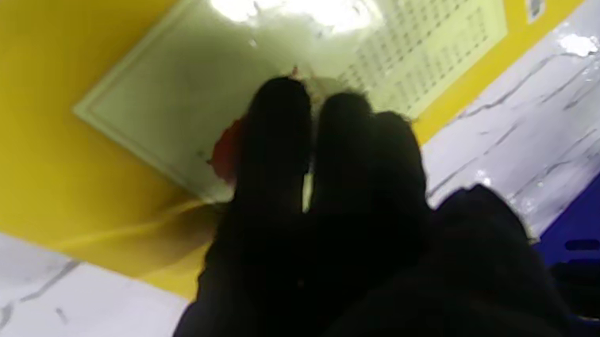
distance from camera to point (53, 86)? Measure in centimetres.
9.8cm
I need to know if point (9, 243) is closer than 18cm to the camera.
Yep
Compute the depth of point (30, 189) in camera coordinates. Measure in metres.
0.106m
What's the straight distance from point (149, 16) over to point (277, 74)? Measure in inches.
1.8in
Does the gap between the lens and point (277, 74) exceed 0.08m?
Yep
